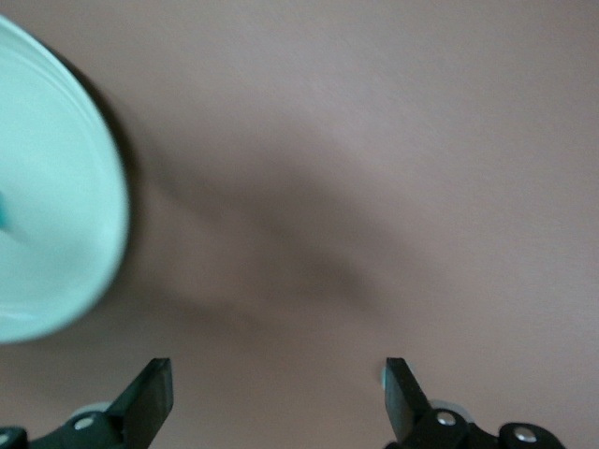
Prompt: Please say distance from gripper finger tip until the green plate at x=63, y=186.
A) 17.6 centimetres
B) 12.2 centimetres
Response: A) 17.6 centimetres

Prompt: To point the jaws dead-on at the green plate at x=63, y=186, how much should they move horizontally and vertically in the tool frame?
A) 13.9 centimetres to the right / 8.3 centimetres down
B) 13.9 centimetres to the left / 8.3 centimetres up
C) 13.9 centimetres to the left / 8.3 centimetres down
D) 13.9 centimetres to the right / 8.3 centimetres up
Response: B) 13.9 centimetres to the left / 8.3 centimetres up

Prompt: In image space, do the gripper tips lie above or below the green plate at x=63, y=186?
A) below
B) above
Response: A) below

